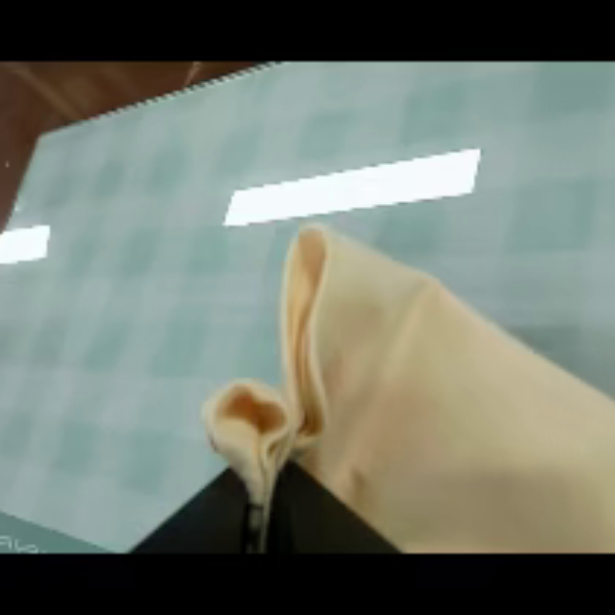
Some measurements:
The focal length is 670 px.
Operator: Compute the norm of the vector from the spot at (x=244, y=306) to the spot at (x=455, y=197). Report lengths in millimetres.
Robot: Roughly 140 millimetres.
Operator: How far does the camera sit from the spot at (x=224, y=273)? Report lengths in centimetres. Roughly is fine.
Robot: The depth is 44 centimetres.
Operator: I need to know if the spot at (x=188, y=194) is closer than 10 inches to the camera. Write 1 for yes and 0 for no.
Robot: 0
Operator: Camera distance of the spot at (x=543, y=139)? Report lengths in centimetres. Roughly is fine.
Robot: The spot at (x=543, y=139) sits about 35 centimetres away.
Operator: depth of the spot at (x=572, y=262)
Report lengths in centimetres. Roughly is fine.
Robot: Depth: 31 centimetres.
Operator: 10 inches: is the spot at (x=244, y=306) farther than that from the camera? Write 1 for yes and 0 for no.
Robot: 1
